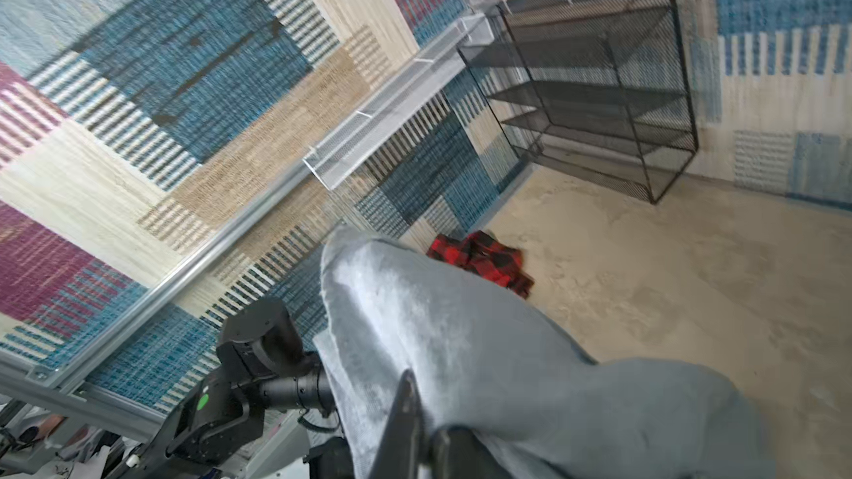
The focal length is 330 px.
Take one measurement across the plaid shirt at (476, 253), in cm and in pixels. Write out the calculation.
Physical size ≈ 23.7 cm
Endpoints: (437, 236), (528, 275)
Size in the image = √((528 − 437)² + (275 − 236)²) = 99 px
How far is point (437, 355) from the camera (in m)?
0.087
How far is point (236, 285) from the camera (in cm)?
66.6
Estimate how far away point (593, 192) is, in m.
0.724
